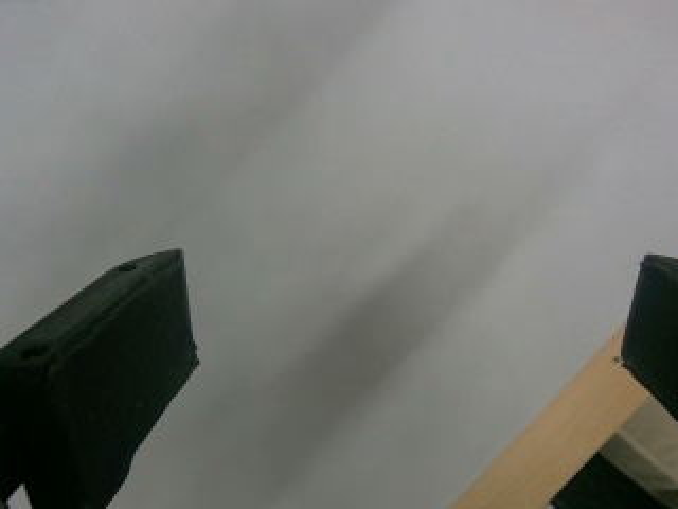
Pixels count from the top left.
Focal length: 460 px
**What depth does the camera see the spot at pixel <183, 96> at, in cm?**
That's 14.7 cm.

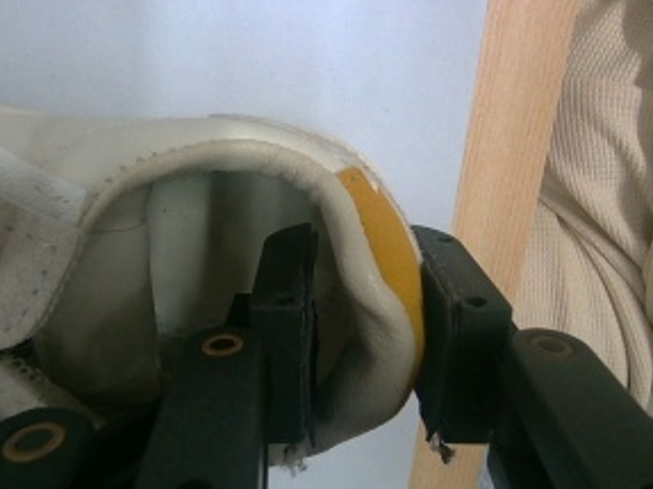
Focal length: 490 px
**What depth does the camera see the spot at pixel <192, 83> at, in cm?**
That's 12.0 cm.

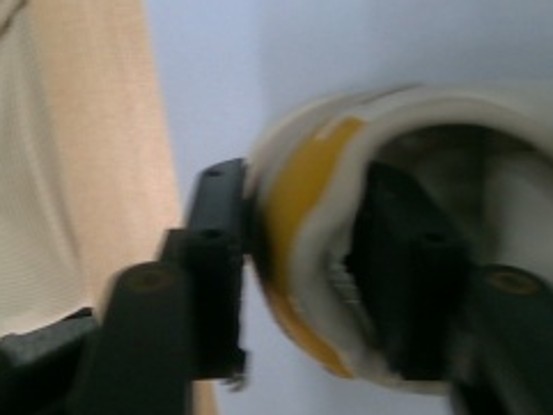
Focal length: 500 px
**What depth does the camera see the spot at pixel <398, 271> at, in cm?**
That's 7.9 cm.

